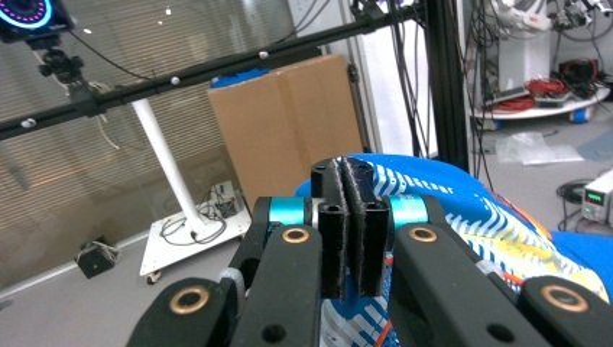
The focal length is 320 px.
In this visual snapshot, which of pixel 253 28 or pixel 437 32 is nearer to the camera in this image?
pixel 437 32

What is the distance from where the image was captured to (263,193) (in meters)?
1.757

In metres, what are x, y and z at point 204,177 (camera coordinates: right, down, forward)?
(-0.699, 0.030, 2.154)

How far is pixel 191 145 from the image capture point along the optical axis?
2.054 m

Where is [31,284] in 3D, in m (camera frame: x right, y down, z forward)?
(-1.751, 0.708, 1.985)

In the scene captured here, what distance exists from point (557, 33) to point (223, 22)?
272.0 centimetres

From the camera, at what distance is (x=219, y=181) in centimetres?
219.8

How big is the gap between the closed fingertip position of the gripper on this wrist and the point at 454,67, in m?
1.147

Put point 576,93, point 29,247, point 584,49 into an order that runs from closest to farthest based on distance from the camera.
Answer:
1. point 29,247
2. point 576,93
3. point 584,49

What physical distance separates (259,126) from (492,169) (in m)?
1.469

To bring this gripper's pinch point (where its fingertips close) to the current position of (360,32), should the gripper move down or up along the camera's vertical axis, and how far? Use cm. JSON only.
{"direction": "up", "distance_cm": 44.3}

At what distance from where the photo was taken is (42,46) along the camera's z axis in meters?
0.647

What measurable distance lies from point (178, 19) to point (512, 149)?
7.619ft

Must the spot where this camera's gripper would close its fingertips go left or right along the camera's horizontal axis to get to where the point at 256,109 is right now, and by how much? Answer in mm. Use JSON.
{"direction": "left", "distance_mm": 263}

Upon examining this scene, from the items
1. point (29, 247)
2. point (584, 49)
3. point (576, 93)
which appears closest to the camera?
point (29, 247)

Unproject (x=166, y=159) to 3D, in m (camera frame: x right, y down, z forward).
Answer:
(-0.751, -0.070, 1.688)

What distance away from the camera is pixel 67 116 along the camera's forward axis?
75.2cm

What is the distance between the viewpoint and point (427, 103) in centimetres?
125.5

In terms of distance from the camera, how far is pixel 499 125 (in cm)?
246.4

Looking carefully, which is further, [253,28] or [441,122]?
[253,28]

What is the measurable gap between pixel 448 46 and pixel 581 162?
1.373 metres

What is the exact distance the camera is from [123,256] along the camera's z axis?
2051 millimetres

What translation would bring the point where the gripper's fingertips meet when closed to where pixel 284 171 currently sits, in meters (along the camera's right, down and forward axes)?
(-0.133, -0.015, 1.631)

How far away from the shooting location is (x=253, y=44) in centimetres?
213.2

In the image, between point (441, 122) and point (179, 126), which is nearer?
point (441, 122)

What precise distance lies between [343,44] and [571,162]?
1.493m

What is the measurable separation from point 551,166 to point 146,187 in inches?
98.99
